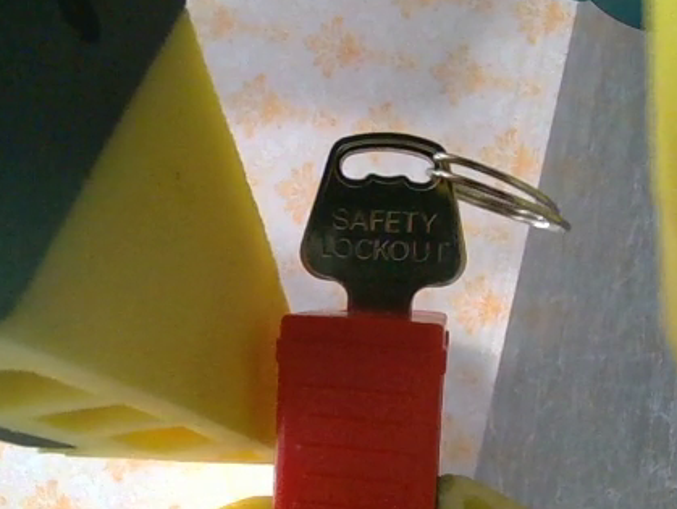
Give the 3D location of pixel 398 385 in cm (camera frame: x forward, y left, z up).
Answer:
(7.2, -0.7, -1.5)

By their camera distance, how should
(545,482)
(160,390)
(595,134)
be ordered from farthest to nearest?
(595,134) → (545,482) → (160,390)

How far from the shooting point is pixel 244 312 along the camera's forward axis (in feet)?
0.263

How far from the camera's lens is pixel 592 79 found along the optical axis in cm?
52.6

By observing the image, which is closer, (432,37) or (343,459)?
(343,459)

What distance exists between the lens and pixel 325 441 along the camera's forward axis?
7.2 centimetres

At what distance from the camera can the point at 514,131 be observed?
0.618 metres

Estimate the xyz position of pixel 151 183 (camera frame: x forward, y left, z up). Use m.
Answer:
(0.065, 0.019, 0.007)

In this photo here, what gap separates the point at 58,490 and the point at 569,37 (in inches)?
26.21

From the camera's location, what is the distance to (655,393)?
0.326 meters

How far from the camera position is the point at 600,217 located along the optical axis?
0.451m

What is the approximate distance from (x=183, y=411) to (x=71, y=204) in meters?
0.025

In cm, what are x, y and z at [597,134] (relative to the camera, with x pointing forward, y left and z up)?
(49.1, -19.9, 9.2)

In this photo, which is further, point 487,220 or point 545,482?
point 487,220

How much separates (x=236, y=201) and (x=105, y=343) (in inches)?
1.20

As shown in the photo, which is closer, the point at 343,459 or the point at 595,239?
the point at 343,459

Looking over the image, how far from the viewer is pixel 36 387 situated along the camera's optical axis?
5.7cm

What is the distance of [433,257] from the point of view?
8.1cm

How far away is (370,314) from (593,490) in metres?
0.353

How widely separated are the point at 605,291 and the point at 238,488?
0.401 meters

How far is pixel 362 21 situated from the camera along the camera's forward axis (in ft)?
2.037

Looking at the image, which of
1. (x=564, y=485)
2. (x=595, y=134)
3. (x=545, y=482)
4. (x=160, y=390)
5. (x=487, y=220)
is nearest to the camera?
(x=160, y=390)

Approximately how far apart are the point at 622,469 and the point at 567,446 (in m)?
0.078
